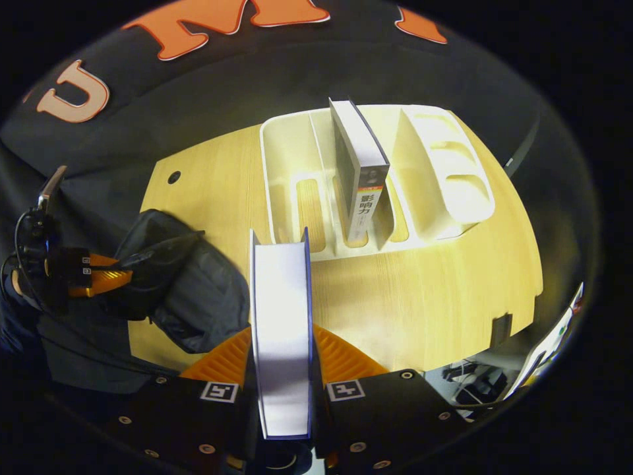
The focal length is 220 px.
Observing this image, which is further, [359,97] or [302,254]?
[359,97]

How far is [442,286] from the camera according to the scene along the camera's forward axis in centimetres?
36.1

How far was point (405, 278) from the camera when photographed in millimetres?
374

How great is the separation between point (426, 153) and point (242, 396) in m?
0.368

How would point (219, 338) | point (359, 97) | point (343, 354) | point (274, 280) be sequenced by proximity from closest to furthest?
point (343, 354)
point (274, 280)
point (219, 338)
point (359, 97)

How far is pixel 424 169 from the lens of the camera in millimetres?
296

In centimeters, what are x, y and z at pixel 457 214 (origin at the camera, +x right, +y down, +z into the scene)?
(20.6, -3.9, 25.6)

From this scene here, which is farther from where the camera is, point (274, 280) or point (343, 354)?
point (274, 280)

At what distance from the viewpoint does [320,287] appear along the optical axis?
390 millimetres

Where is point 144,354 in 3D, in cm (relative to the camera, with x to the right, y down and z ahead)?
(-49.1, 40.4, 37.8)

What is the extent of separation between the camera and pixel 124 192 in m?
0.638

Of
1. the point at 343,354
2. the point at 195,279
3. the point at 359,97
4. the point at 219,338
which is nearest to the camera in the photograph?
the point at 343,354

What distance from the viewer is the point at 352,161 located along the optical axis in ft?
0.733

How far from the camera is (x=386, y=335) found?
0.342m

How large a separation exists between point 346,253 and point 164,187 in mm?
649

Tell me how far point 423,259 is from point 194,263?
494 millimetres

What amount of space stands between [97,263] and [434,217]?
1.820 ft

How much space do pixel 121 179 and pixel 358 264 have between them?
3.352 ft

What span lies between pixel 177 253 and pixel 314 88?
58.5 centimetres

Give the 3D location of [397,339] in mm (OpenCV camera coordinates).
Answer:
(163, 211, 336)

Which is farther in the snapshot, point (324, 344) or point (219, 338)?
point (219, 338)

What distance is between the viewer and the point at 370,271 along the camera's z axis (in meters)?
0.386

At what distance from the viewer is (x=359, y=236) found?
1.226 feet
